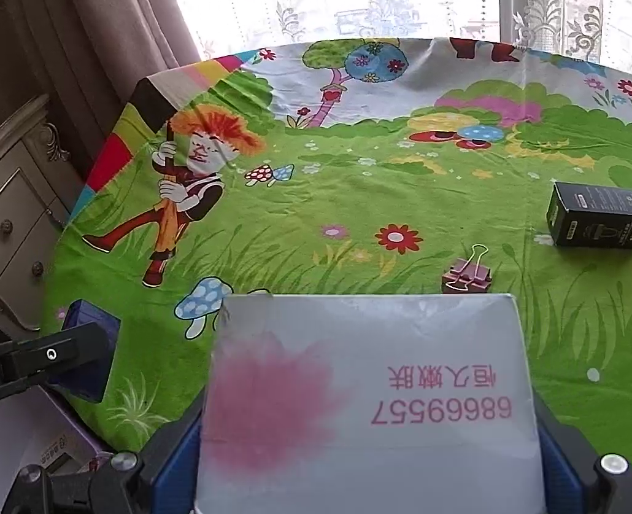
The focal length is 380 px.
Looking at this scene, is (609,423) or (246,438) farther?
(609,423)

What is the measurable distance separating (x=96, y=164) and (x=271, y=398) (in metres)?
0.42

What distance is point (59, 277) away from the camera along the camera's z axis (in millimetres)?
333

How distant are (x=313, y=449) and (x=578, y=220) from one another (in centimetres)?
26.5

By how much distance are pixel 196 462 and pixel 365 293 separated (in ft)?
0.69

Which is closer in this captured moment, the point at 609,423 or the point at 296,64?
the point at 609,423

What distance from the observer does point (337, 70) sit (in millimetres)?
548

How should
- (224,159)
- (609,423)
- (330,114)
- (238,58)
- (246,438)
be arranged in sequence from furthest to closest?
(238,58)
(330,114)
(224,159)
(609,423)
(246,438)

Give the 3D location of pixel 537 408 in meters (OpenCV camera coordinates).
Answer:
(0.057, 0.039, 0.080)

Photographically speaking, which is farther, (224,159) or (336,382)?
(224,159)

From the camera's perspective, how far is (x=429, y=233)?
0.30 metres

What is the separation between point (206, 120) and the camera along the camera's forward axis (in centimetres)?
46.5

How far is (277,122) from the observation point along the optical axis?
0.51 metres

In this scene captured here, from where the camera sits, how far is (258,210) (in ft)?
1.26

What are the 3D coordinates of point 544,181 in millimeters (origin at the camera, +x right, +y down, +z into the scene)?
(223, -79, 319)

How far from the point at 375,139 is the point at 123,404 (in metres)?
0.39

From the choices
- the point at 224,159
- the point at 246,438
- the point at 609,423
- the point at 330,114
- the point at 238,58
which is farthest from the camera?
the point at 238,58

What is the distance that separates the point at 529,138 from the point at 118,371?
1.611 ft

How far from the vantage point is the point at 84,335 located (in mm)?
161

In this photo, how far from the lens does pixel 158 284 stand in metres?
0.35

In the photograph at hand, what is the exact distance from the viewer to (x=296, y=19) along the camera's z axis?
0.59 meters

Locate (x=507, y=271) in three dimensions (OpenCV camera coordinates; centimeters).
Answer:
(14.4, 1.0, 25.9)

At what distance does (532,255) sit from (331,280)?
163 millimetres
